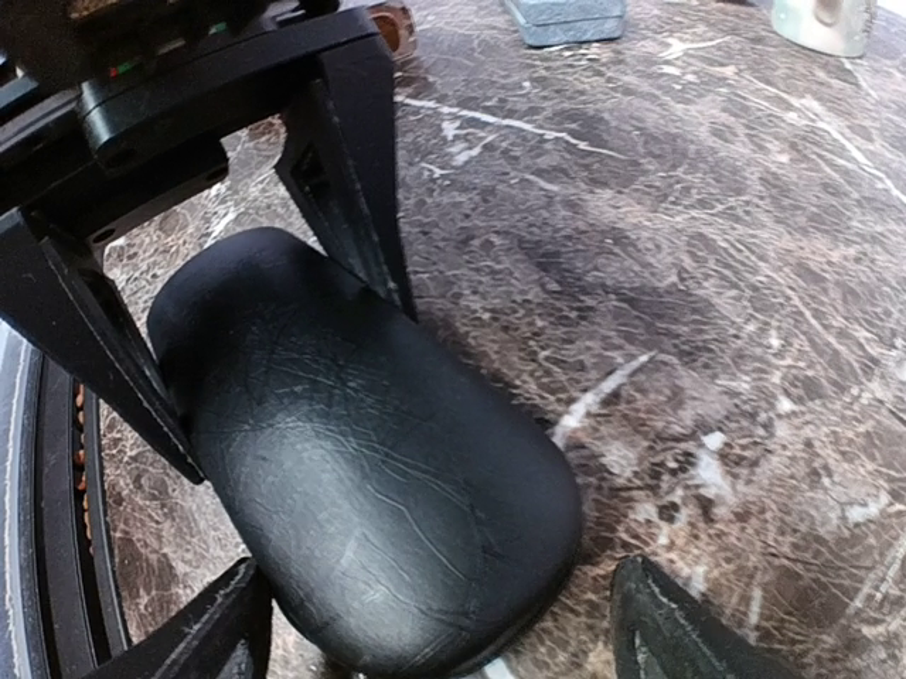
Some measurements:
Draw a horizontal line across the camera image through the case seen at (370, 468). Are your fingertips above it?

No.

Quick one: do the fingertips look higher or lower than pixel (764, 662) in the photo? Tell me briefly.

In the photo, the fingertips appear higher than pixel (764, 662).

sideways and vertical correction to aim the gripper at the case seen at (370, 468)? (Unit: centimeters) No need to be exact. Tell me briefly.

You'd go 1cm left and 3cm up.

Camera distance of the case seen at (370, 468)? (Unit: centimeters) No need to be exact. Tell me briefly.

8cm or so.

